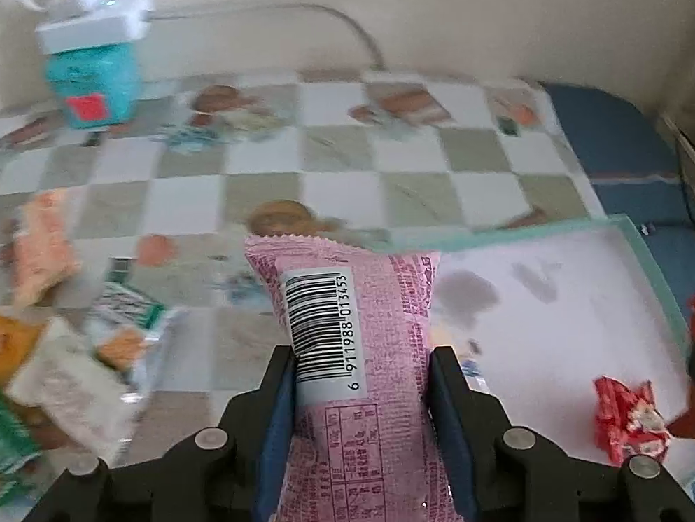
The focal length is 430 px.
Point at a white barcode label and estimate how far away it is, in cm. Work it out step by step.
Location: (320, 303)
Edge pixels: (291, 338), (359, 329)
Size in pixels = √((359 − 291)² + (338 − 329)²) = 69 px
True size ≈ 1.8 cm
Depth = focal length × true size / size in pixels = 430 × 1.8 / 69 = 11.2 cm
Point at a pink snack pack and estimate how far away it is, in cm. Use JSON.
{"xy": [367, 492], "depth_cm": 9.0}
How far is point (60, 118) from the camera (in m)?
0.377
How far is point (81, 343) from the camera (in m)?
0.225
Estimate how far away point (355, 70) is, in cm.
43.9
